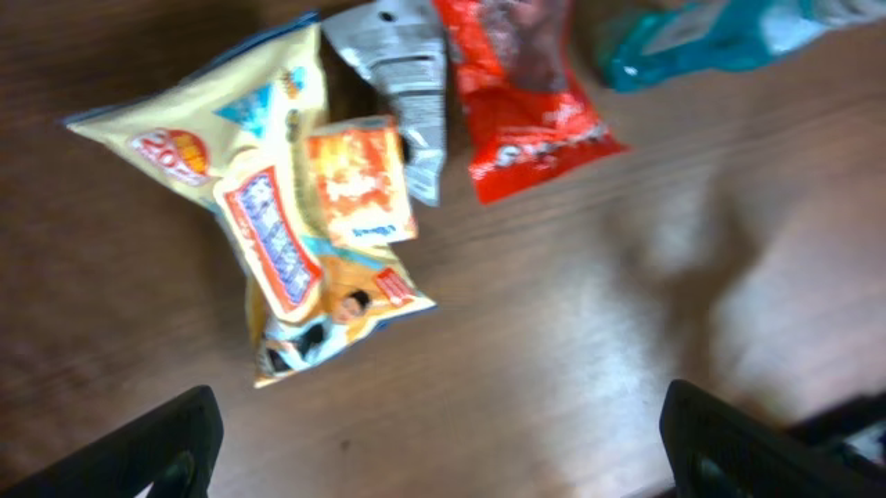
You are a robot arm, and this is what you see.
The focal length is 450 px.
Prompt: Rotate the picture so its right edge becomes the top. Is the small orange packet at pixel [355, 152] now below or above the mouthwash bottle at pixel [730, 35]?
Response: below

Prompt: After a quarter turn clockwise of the image, which of the small orange packet at pixel [355, 152] or the mouthwash bottle at pixel [730, 35] lies closer to the left edge?
Response: the small orange packet

Prompt: If this photo were cut into a left photo and a right photo, which one, right or left, would the mouthwash bottle at pixel [730, 35] mostly fit into?
Response: right

Prompt: Would shifting the gripper to the right, as the camera sees it, shrink its sideways misalignment with the small orange packet at pixel [355, 152]?
Response: no

